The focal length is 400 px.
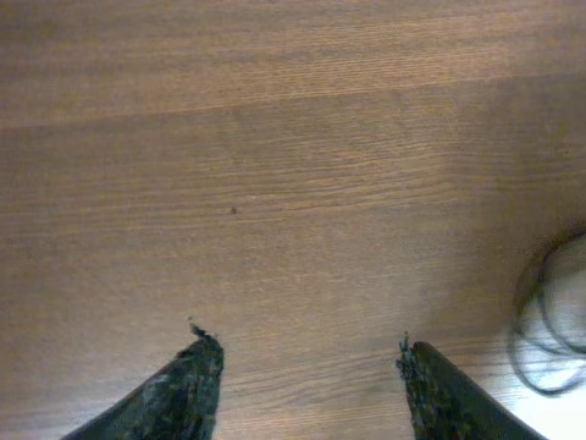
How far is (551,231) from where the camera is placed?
348 millimetres

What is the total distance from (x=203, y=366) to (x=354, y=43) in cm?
34.1

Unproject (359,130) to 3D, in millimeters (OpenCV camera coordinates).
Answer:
(60, -81, 354)

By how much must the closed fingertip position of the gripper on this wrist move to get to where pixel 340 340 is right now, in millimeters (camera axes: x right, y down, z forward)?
(37, 75, 261)

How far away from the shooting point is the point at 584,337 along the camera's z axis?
0.347 meters

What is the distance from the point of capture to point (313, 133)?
14.02 inches

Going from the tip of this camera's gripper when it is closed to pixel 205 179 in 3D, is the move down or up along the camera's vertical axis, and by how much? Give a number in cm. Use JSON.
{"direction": "up", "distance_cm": 7.0}

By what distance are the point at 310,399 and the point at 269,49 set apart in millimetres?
317

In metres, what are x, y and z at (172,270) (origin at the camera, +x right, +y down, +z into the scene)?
(-0.106, 0.045, 0.362)

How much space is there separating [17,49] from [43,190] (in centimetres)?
12.6

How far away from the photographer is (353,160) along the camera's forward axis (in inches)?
13.97

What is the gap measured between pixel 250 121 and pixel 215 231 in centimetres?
10.3

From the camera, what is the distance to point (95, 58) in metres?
0.363

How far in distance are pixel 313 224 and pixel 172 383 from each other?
11.38 inches

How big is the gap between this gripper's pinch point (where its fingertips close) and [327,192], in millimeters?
268

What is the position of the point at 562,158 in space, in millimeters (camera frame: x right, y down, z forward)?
(249, -57, 347)

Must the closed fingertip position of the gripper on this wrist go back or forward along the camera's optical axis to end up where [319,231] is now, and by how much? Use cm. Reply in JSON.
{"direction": "forward", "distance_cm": 26.1}

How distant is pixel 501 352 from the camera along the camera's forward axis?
0.350 metres

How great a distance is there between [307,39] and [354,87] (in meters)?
0.061

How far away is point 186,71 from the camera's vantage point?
36.0cm

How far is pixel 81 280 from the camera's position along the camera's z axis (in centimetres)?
36.5

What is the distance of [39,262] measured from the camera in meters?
0.366
